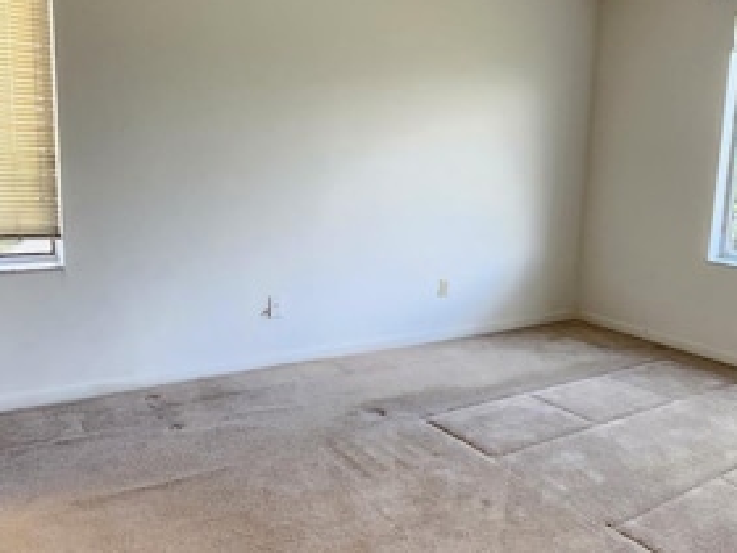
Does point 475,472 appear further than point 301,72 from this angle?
No

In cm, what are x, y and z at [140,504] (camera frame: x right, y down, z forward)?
(-76, 78, 253)

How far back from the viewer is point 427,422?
3199 millimetres

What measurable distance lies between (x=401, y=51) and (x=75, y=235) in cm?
202

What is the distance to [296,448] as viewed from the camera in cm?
295

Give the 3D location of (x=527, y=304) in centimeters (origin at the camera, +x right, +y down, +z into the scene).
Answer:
(119, 20, 499)

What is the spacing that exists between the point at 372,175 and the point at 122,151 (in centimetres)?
137

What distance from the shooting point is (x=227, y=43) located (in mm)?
3555

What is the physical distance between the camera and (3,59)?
3.15 m

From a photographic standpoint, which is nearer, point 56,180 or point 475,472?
point 475,472

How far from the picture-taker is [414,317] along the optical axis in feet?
14.7

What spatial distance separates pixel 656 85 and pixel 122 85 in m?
3.25

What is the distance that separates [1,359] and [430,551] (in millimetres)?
2187

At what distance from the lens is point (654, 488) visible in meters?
2.55

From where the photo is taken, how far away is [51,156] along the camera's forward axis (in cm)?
330

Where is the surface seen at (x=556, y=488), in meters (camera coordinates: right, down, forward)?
(0.73, 0.81, 2.57)

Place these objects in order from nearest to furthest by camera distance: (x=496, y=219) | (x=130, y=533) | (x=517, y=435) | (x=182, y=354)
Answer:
(x=130, y=533) < (x=517, y=435) < (x=182, y=354) < (x=496, y=219)

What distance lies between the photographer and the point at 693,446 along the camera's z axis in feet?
9.54

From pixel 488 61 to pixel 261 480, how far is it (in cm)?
301

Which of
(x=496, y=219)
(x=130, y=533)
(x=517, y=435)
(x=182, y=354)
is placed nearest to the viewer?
(x=130, y=533)

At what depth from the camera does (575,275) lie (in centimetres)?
516

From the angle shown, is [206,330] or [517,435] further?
[206,330]

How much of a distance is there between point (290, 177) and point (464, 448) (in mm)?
1781
